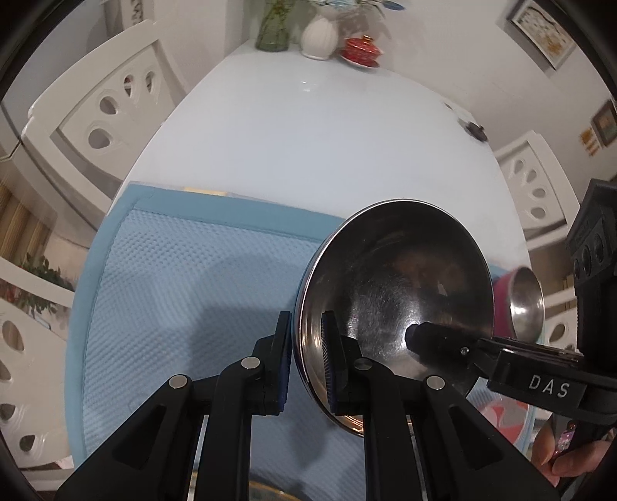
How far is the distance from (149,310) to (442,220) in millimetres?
237

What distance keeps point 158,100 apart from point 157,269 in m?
0.354

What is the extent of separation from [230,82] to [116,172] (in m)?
0.259

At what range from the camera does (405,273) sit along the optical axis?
13.6 centimetres

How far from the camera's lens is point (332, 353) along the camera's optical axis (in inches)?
3.24

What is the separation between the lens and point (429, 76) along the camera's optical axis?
0.468 metres

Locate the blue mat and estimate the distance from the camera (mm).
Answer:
(174, 285), 191 mm

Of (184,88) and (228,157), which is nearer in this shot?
(228,157)

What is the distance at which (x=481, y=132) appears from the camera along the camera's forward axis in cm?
45.5

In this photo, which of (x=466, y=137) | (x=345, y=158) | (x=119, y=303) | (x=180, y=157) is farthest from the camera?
(x=466, y=137)

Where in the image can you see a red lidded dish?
(360, 48)

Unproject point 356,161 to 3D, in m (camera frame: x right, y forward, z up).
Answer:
(0.069, 0.299, 0.132)

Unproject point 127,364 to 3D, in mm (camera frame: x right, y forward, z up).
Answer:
(-162, 154, -97)

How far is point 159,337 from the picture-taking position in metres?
0.171

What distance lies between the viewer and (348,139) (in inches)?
12.42

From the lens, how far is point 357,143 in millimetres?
317

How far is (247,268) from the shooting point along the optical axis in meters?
0.212

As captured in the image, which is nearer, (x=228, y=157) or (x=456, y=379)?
(x=456, y=379)

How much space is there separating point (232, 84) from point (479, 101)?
742 millimetres

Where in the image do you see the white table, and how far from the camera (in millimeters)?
(309, 146), 292 millimeters
